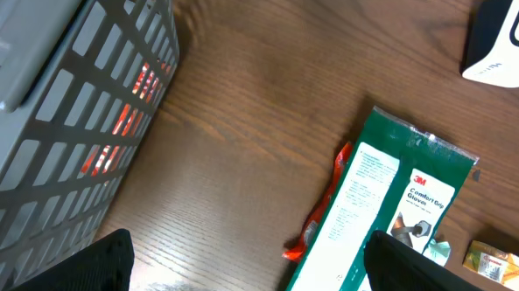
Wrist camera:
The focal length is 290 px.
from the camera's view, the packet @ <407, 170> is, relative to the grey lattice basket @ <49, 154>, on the right.
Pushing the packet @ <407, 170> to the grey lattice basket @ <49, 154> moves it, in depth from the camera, closer
